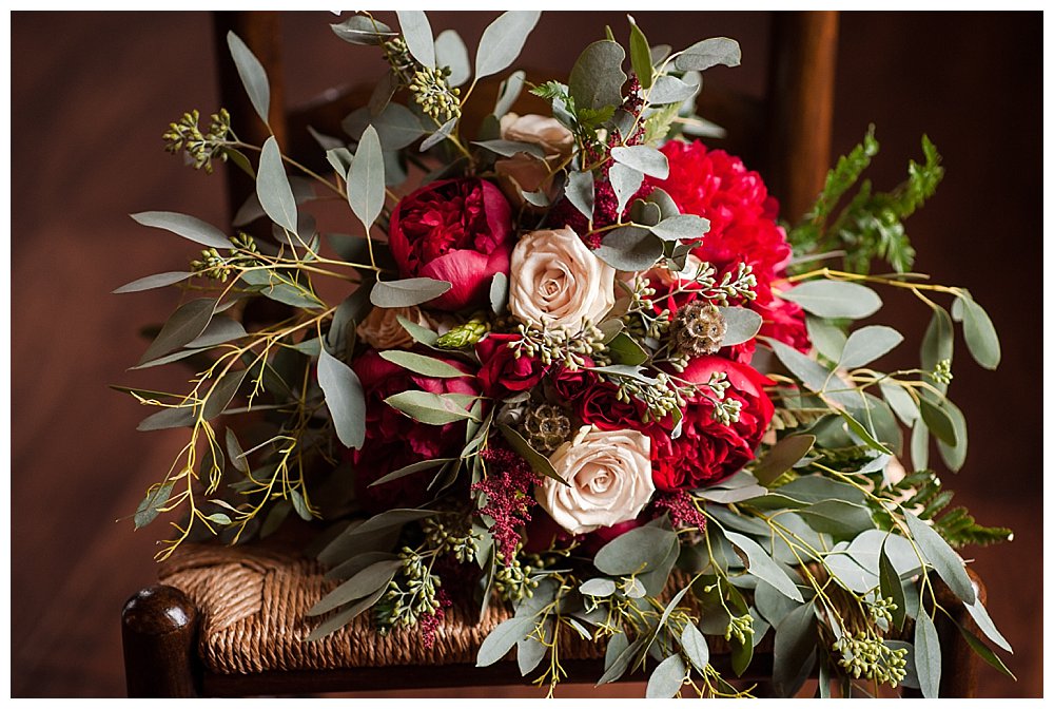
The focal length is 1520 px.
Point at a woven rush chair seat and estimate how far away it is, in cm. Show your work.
Location: (281, 625)
Opposite edges: (159, 578), (766, 650)
Span in pixels = √((766 − 159)² + (650 − 578)²) = 611 px
Actual span ≈ 31.1 cm
Distance = focal length × actual span / span in pixels = 1520 × 31.1 / 611 = 77.4 cm
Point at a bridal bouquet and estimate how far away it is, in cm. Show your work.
Location: (573, 379)
Opposite edges: (137, 214), (1003, 537)
Span in pixels = √((1003 − 137)² + (537 − 214)²) = 924 px
Actual span ≈ 45.9 cm
Distance = focal length × actual span / span in pixels = 1520 × 45.9 / 924 = 75.5 cm
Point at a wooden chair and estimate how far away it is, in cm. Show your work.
Location: (755, 138)
Opposite edges: (129, 695), (837, 18)
Span in pixels = √((837 − 129)² + (695 − 18)²) = 980 px
Actual span ≈ 62.0 cm
Distance = focal length × actual span / span in pixels = 1520 × 62.0 / 980 = 96.2 cm
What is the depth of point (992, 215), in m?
1.434
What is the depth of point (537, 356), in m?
0.727
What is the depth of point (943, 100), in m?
1.466
